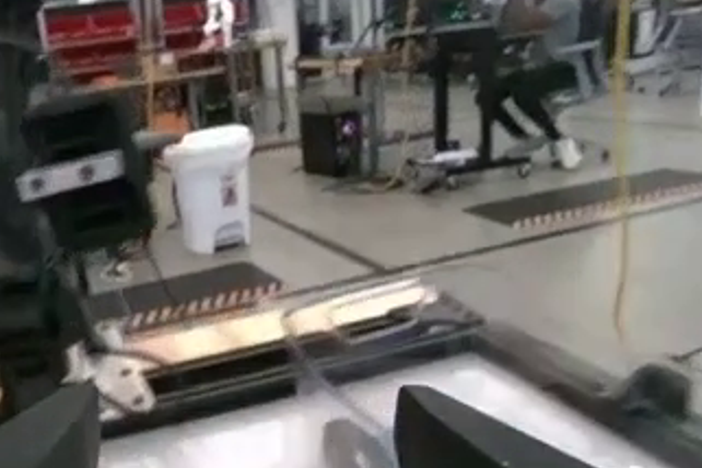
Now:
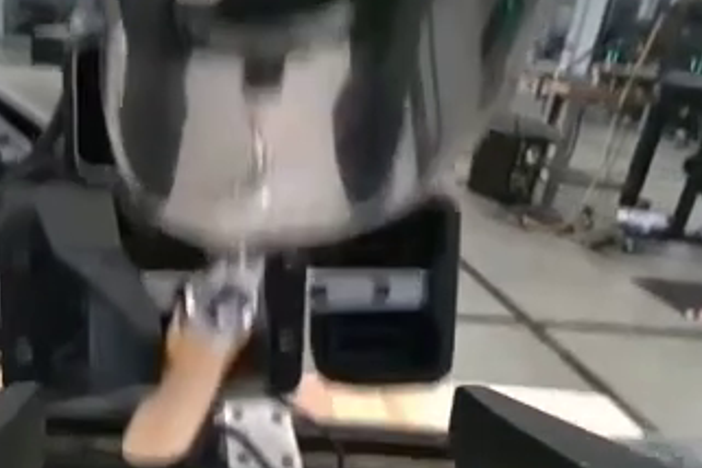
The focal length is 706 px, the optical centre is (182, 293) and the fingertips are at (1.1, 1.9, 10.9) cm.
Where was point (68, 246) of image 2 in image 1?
out of view
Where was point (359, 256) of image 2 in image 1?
[71, 154]
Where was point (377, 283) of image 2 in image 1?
[81, 167]
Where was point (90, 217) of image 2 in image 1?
out of view
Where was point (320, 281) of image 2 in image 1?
[36, 175]
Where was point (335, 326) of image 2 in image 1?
[64, 212]
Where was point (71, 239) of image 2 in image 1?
out of view
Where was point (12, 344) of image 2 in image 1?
out of view
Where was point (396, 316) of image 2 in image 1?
[105, 188]
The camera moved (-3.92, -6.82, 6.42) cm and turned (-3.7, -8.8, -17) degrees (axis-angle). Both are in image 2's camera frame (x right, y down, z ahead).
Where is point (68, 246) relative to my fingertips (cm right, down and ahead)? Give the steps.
In image 1: out of view, so can't triangulate
Depth by eye ≈ 16.9 cm
Right of the camera = (x - centre x) × depth / focal length = (68 - 182) × 16.9 / 706 = -2.7 cm
Down from the camera = (y - centre y) × depth / focal length = (246 - 293) × 16.9 / 706 = -1.1 cm
From the fingertips = (right, down, depth) - fingertips = (-2.7, -1.1, 16.9) - (1.1, 1.9, 10.9) = (-3.8, -3.0, 6.0) cm
If I closed now, would that point be between the fingertips? no
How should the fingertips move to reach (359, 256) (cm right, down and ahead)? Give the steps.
In image 1: (71, 154)
Lens distortion: small
With the camera's turn undone = (71, 154) rotated by (3.7, 8.8, 17) degrees = (230, 97)
Parallax in y = 97 - 256 = -159 px
Pixels from centre = 97 - 293 = -196 px
Depth = (focal length × move down - pixels from centre × move ahead) / parallax = (706 × (-6.82) - (-196) × 6.42) / (-159) = (-4814.92 - (-1258.32)) / (-159) = -3556.6 / (-159) = 22.4 cm
Right of the camera = (x - centre x) × depth / focal length = (359 - 182) × 22.4 / 706 = 5.6 cm
Down from the camera = (y - centre y) × depth / focal length = (256 - 293) × 22.4 / 706 = -1.2 cm
From the fingertips = (right, down, depth) - fingertips = (5.6, -1.2, 22.4) - (1.1, 1.9, 10.9) = (4.5, -3.1, 11.5) cm
If I closed now, would that point be between the fingertips? no
